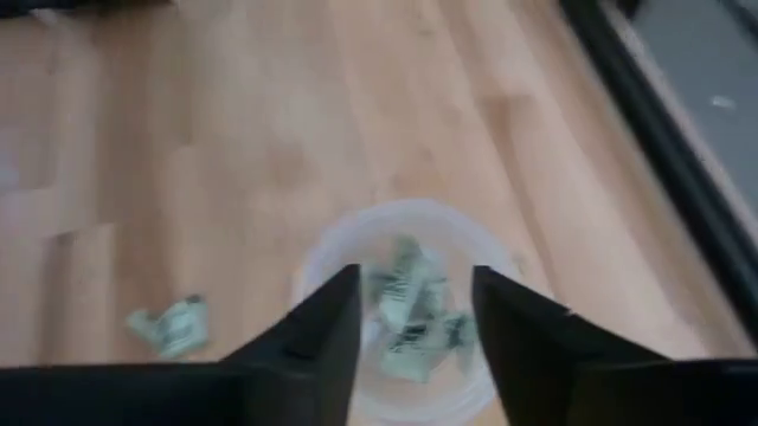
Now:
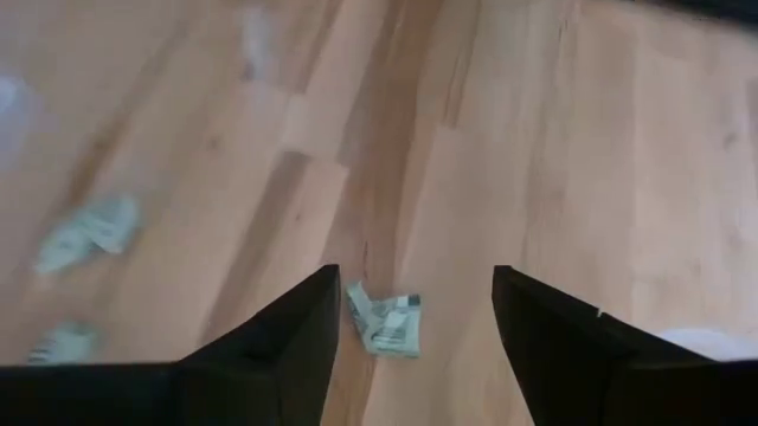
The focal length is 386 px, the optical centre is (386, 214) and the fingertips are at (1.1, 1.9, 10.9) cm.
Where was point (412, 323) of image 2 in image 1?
[195, 318]
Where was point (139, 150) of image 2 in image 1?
out of view
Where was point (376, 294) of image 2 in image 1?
[160, 311]
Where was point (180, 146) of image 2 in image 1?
out of view
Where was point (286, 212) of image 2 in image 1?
[68, 285]
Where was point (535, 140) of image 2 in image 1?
[266, 123]
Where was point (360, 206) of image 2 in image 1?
[130, 247]
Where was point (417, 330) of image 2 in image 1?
[203, 322]
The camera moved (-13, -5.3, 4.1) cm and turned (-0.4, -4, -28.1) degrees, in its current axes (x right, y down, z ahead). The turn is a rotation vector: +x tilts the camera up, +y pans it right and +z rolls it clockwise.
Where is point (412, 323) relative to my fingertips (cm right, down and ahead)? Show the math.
In image 1: (195, 318)
Lens distortion: small
Without the rotation = (195, 318) rotated by (0.4, 4, 28.1) degrees = (202, 219)
Parallax in x = 202 - 412 = -210 px
Pixels from centre = 202 - 386 = -184 px
Depth = (focal length × move right - pixels from centre × move ahead) / parallax = (386 × (-13) - (-184) × 4.1) / (-210) = (-5018 - (-754.4)) / (-210) = -4263.6 / (-210) = 20.3 cm
Right of the camera = (x - centre x) × depth / focal length = (412 - 386) × 20.3 / 386 = 1.4 cm
Down from the camera = (y - centre y) × depth / focal length = (323 - 214) × 20.3 / 386 = 5.7 cm
Offset = (right, down, depth) - fingertips = (1.4, 5.7, 20.3) - (1.1, 1.9, 10.9) = (0.3, 3.8, 9.4) cm
Would closing now pinch that exact spot? no
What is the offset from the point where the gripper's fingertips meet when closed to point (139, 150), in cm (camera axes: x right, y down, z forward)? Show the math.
In image 1: out of view, so can't triangulate
Depth ≈ 22.2 cm
Right of the camera ≈ -14.4 cm
Down from the camera ≈ -3.7 cm
Offset = (right, down, depth) - fingertips = (-14.4, -3.7, 22.2) - (1.1, 1.9, 10.9) = (-15.5, -5.6, 11.3) cm
Would closing now pinch that exact spot? no
